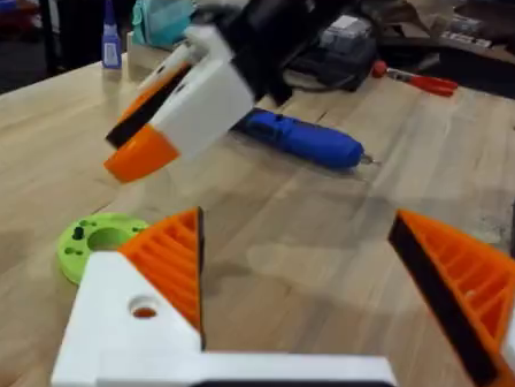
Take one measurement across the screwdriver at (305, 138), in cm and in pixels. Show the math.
Real size ≈ 4.3 cm
Edges: (299, 156), (311, 124)
Size in the image = √((311 - 299)² + (156 - 124)²) = 34 px
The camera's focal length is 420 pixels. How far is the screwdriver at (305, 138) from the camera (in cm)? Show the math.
Depth = focal length · real size / size in the image = 420 · 4.3 / 34 = 53.1 cm
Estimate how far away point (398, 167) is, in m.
0.57
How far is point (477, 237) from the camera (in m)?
0.46
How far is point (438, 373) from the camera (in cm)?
32.7
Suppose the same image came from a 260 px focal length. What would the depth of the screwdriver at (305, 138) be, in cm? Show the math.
Depth = focal length · real size / size in the image = 260 · 4.3 / 34 = 32.9 cm
